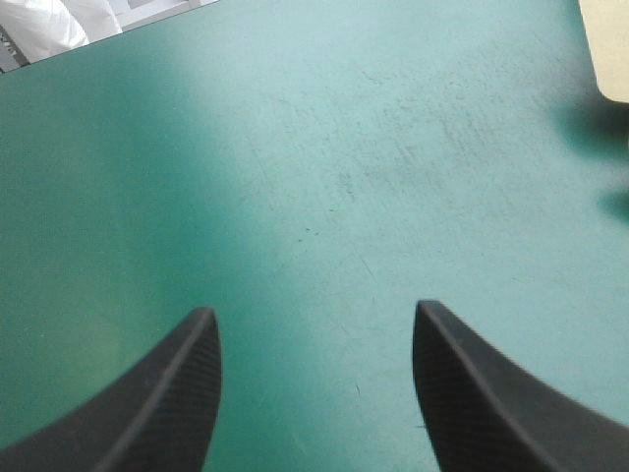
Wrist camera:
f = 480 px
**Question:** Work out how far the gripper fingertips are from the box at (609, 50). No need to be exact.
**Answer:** Approximately 44 cm

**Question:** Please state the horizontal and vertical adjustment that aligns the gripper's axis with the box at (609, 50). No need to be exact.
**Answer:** Right: 27 cm, then up: 5 cm

